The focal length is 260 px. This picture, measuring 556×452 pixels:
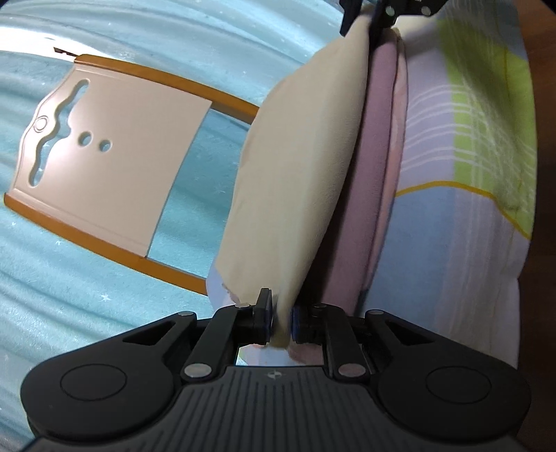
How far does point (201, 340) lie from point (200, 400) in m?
0.028

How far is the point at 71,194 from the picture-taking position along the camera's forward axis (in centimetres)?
35.7

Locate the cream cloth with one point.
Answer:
(295, 181)

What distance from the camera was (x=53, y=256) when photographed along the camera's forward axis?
46.2 cm

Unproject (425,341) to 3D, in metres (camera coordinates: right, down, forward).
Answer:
(0.050, 0.035, 0.072)

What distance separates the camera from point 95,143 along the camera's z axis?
0.366m

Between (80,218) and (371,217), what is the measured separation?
465 millimetres

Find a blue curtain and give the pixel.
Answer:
(104,45)

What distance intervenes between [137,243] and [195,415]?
0.427 metres

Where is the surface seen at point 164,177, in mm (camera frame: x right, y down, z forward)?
(-199, -108, 425)

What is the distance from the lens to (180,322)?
0.089 m

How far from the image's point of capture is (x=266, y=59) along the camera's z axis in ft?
2.253

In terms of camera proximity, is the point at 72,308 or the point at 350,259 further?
the point at 72,308

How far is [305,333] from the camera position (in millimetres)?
101

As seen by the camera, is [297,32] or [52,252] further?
[297,32]

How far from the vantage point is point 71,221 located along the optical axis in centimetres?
36.1

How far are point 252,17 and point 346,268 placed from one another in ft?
3.185

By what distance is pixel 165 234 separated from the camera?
0.633 meters

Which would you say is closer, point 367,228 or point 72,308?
point 367,228
